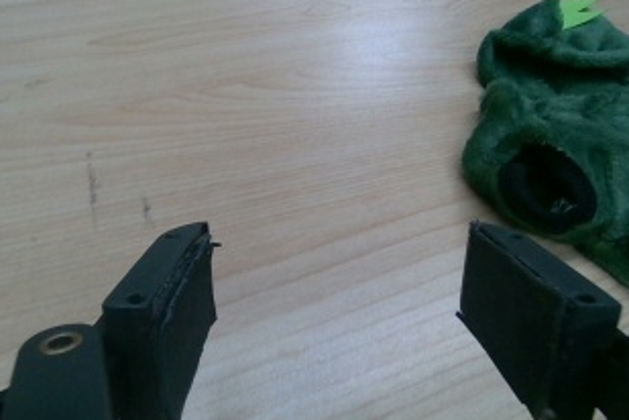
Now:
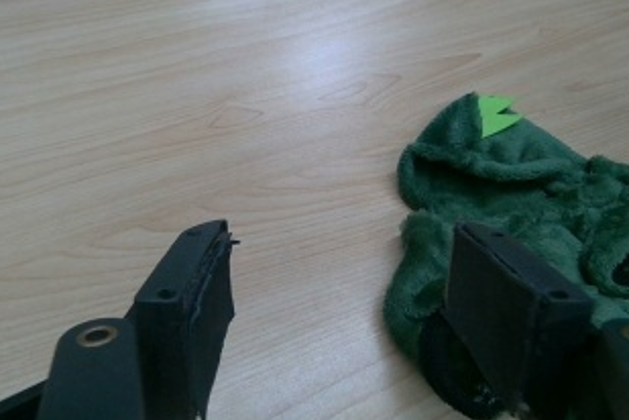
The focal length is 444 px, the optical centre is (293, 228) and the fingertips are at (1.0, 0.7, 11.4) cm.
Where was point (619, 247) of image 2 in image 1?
out of view
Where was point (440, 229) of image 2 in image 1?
[518, 96]
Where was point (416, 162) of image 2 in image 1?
[496, 47]
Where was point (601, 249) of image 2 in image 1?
out of view
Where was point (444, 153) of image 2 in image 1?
[525, 38]
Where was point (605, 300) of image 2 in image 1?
out of view
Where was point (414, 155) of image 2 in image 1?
[495, 41]
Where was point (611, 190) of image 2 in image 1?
out of view
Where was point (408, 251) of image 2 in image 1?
[486, 115]
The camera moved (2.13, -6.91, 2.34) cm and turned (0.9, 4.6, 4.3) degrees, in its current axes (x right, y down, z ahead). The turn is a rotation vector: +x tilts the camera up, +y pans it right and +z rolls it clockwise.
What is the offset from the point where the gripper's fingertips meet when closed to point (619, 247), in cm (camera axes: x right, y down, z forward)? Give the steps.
Match in image 1: out of view, so can't triangulate
Depth ≈ 19.2 cm
Right of the camera ≈ 14.3 cm
Down from the camera ≈ 0.8 cm
From the fingertips = (right, down, depth) - fingertips = (14.3, 0.8, 19.2) - (1.0, 0.7, 11.4) = (13.3, 0.1, 7.8) cm
Is that point where the fingertips would close? no
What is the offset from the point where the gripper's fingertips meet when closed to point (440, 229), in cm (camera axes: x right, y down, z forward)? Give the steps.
Match in image 1: (518, 96)
Lens distortion: small
With the camera's turn undone = (518, 96) rotated by (-0.9, -4.6, -4.3) degrees = (464, 94)
Parallax in y = 94 - 229 = -135 px
Pixels from centre = 94 - 228 = -134 px
Depth = (focal length · move down - pixels from centre · move ahead) / parallax = (444 · (-6.91) - (-134) · 2.34) / (-135) = (-3068.04 - (-313.56)) / (-135) = -2754.48 / (-135) = 20.4 cm
Right of the camera = (x - centre x) · depth / focal length = (440 - 293) · 20.4 / 444 = 6.8 cm
Down from the camera = (y - centre y) · depth / focal length = (229 - 228) · 20.4 / 444 = 0.0 cm
From the fingertips = (right, down, depth) - fingertips = (6.8, 0.0, 20.4) - (1.0, 0.7, 11.4) = (5.8, -0.7, 9.0) cm
Is that point where the fingertips would close? no
